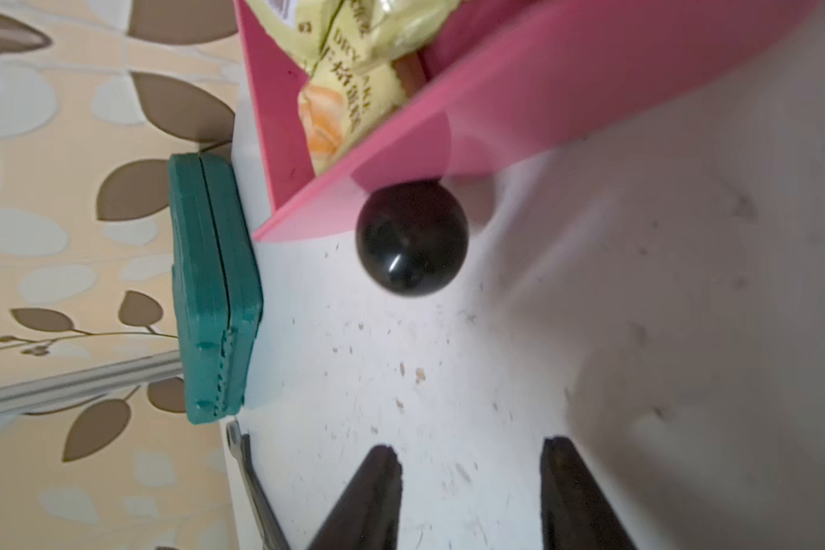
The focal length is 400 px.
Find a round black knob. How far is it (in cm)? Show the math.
Position in the image: (412, 234)
Edges: (357, 247), (467, 231)
Apparent size = sqrt((467 - 357)^2 + (247 - 231)^2) = 111 px
Real size: about 2.8 cm
Depth = focal length * real size / apparent size = 400 * 2.8 / 111 = 10.1 cm
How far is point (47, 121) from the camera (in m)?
0.343
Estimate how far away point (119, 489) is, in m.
0.636
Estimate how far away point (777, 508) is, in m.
0.071
